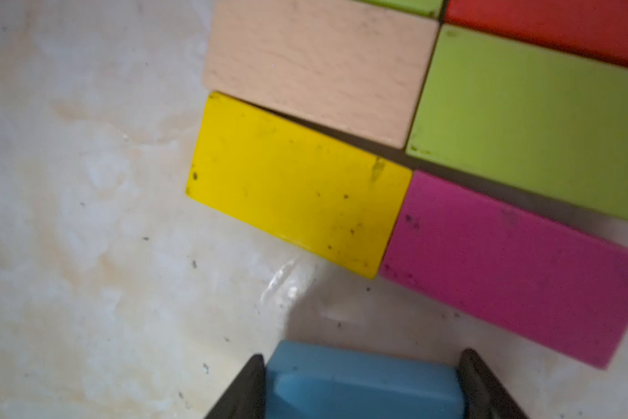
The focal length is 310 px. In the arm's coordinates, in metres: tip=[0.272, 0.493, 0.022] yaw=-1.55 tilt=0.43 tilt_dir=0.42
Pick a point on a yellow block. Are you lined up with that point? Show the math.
Yellow block: at (296, 182)
Going straight down, the gripper lands at: (353, 375)
Error right in the picture ~ -0.015 m
Error up in the picture ~ 0.055 m
Picture right, in the arm's axes = (cos(yaw), sin(yaw)) = (cos(-1.55), sin(-1.55)) = (0.021, -1.000)
Picture up, in the arm's axes = (-sin(yaw), cos(yaw)) = (1.000, 0.021)
Move = error right * picture right + error up * picture up = -0.015 * (0.021, -1.000) + 0.055 * (1.000, 0.021) = (0.055, 0.016) m
Target = tip + move = (0.272, 0.493) + (0.055, 0.016) = (0.327, 0.509) m
Distance to move = sqrt(0.055**2 + 0.016**2) = 0.057 m
Lined up (within 0.02 m)? 0.057 >= 0.02, so no
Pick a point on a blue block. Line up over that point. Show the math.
Blue block: at (362, 405)
Going straight down, the gripper lands at: (353, 375)
Error right in the picture ~ 0.004 m
Error up in the picture ~ -0.002 m
Picture right, in the arm's axes = (cos(yaw), sin(yaw)) = (cos(-1.55), sin(-1.55)) = (0.021, -1.000)
Picture up, in the arm's axes = (-sin(yaw), cos(yaw)) = (1.000, 0.021)
Move = error right * picture right + error up * picture up = 0.004 * (0.021, -1.000) + (-0.002) * (1.000, 0.021) = (-0.002, -0.004) m
Target = tip + move = (0.272, 0.493) + (-0.002, -0.004) = (0.270, 0.489) m
Distance to move = sqrt((-0.002)**2 + (-0.004)**2) = 0.004 m
Lined up before the move (within 0.02 m)? 0.004 < 0.02, so yes
